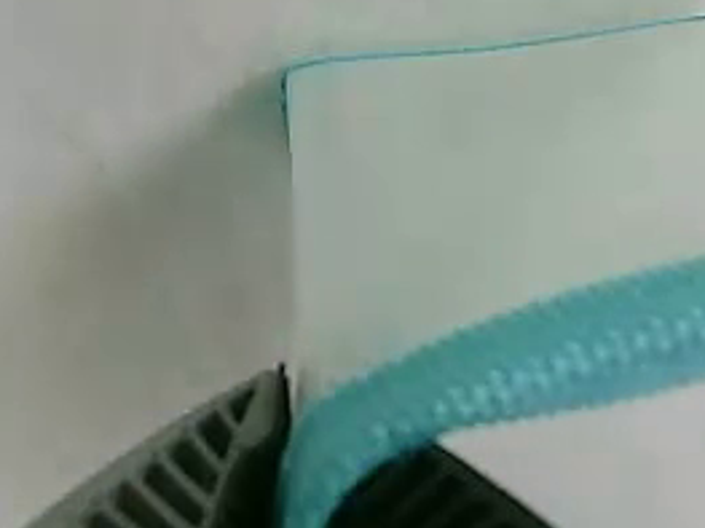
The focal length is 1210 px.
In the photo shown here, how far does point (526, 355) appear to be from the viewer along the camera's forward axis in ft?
0.375

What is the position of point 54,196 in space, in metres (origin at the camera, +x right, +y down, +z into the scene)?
(-0.070, -0.016, 0.286)

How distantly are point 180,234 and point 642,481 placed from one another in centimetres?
12.7

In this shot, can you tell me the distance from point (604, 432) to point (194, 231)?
0.111m

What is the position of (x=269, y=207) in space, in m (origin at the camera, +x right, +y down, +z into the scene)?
(-0.020, -0.013, 0.290)

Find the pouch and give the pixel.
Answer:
(572, 183)

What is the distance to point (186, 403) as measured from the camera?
0.286 m

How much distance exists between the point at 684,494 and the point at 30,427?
157 millimetres

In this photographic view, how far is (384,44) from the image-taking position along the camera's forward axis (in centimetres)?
29.0

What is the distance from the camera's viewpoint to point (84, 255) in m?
0.287

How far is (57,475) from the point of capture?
0.285 m

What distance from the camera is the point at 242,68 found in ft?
0.947

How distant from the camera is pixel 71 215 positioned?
0.940 feet

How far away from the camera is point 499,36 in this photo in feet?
0.958

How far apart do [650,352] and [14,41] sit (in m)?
0.212
